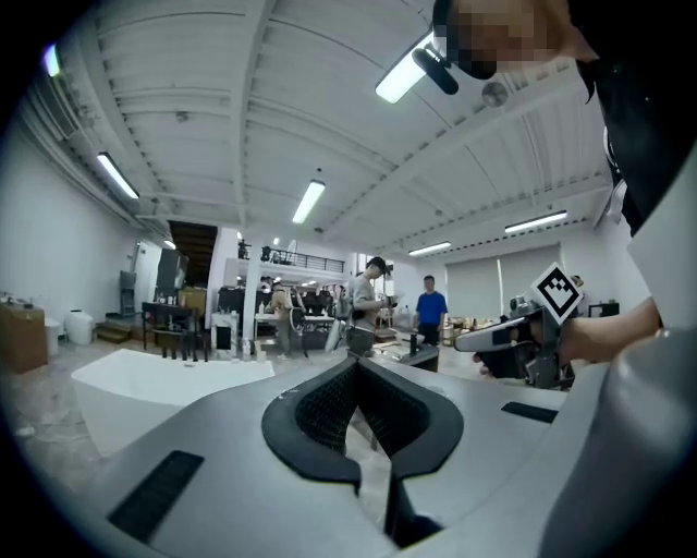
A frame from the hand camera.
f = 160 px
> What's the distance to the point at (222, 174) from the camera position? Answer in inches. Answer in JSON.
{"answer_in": 71}
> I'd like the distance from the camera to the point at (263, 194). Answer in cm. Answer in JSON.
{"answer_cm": 241}
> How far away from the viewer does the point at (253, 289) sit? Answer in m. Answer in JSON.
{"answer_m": 3.15}
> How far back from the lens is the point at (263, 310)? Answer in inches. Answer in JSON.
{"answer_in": 128}
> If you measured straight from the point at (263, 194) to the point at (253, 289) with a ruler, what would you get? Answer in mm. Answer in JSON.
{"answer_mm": 1903}
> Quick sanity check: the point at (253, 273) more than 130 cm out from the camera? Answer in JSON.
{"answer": true}
